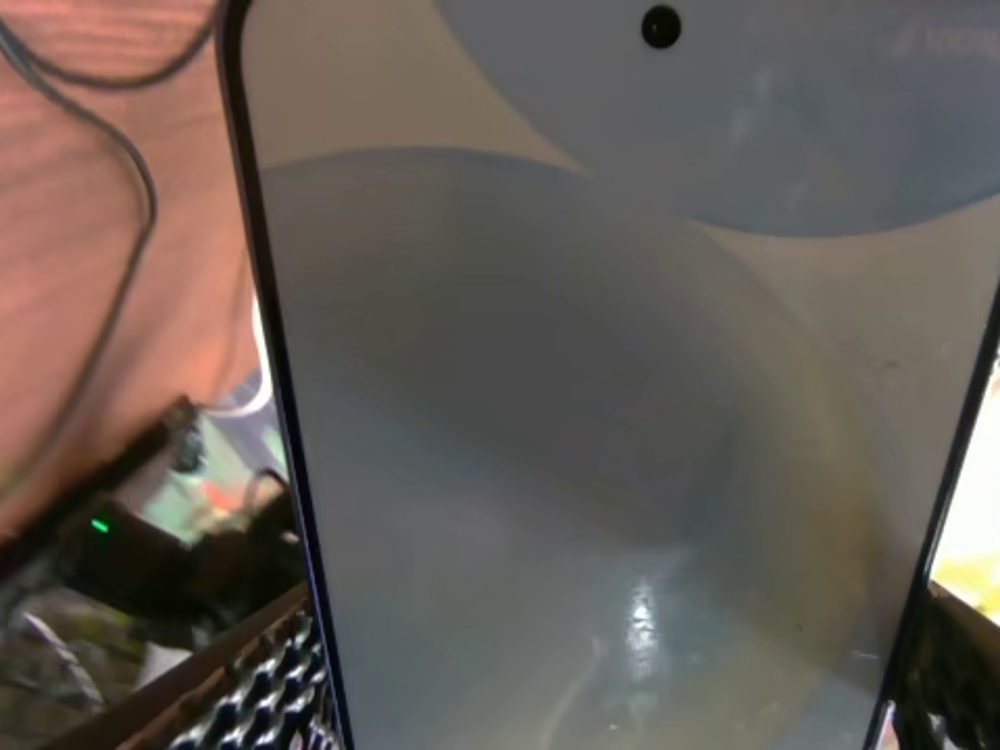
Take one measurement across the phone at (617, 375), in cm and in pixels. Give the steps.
Real size ≈ 7.6 cm
Opposite edges: (273, 375), (986, 375)
Apparent size = 986 - 273 = 713 px
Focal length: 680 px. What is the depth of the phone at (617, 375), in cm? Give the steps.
Distance from the camera = focal length × real size / apparent size = 680 × 7.6 / 713 = 7.2 cm
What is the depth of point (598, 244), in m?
0.067
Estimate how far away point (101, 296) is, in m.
0.412
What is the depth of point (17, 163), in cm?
30.1
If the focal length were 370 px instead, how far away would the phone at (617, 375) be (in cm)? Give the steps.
Distance from the camera = focal length × real size / apparent size = 370 × 7.6 / 713 = 3.9 cm
